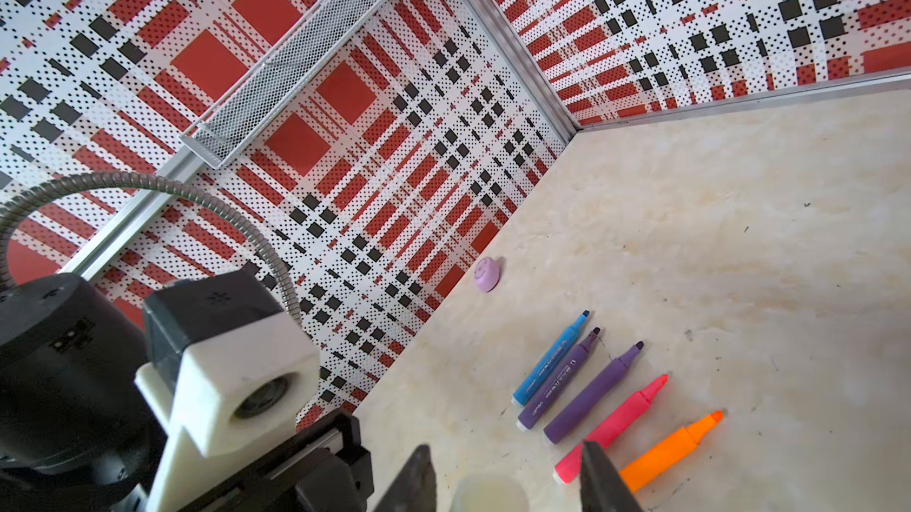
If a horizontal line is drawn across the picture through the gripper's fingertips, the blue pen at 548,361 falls above it.
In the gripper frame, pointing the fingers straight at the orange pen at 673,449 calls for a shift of 117 mm right and 140 mm down.
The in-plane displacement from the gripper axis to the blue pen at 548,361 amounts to 42 mm right and 175 mm down.
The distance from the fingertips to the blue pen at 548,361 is 303 mm.
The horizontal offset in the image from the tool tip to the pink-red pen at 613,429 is 86 mm right.
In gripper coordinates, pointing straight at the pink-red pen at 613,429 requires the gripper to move down.
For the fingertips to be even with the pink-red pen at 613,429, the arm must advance 150 mm.
